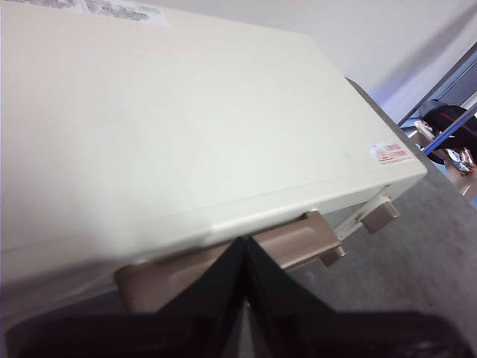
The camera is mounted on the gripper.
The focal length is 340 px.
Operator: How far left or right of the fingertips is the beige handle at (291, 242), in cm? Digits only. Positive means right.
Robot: 2.7
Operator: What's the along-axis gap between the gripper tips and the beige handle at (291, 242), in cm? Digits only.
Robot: 6.9
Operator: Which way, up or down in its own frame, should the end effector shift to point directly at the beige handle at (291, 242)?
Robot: down
